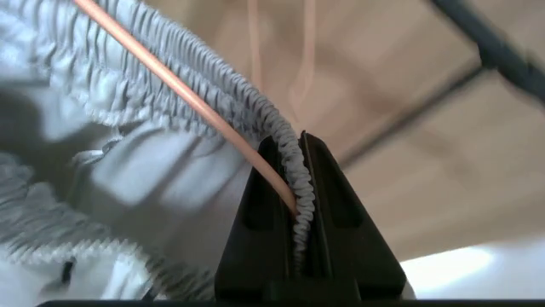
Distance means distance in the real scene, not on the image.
The vector from pixel <350, 60> to pixel <294, 44> has a length of 5 inches.
distance from pixel <337, 77> to pixel <278, 96> is roughly 6 inches
Comparing pixel <294, 44> with pixel <283, 101>, the nearer to the camera is pixel <294, 44>.
Going straight from pixel <283, 101> to pixel <378, 96> covers 9 inches.
Of pixel <350, 60> and pixel <278, 96>, the camera is farther from pixel <278, 96>.
Relative to the camera, pixel <337, 77> sits at a depth of 24 inches.
Pixel <533, 197> appears at a camera distance of 28 inches.
